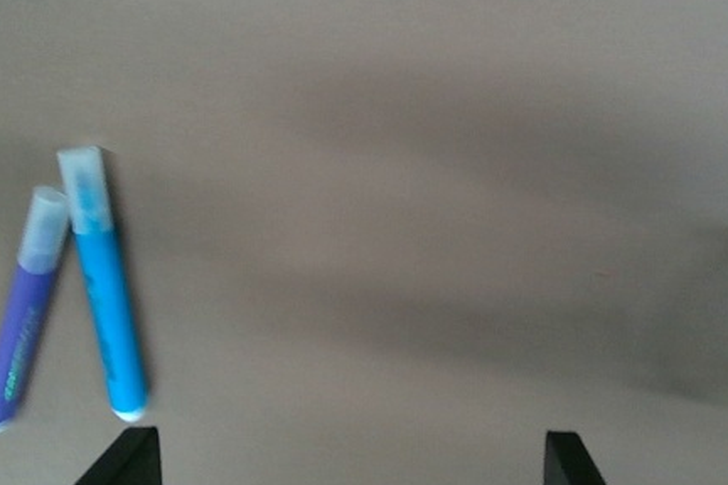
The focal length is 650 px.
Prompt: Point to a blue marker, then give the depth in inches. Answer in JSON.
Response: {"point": [101, 282], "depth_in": 10.9}

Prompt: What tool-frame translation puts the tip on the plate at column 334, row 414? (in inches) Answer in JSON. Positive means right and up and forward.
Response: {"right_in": null, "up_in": null, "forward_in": null}

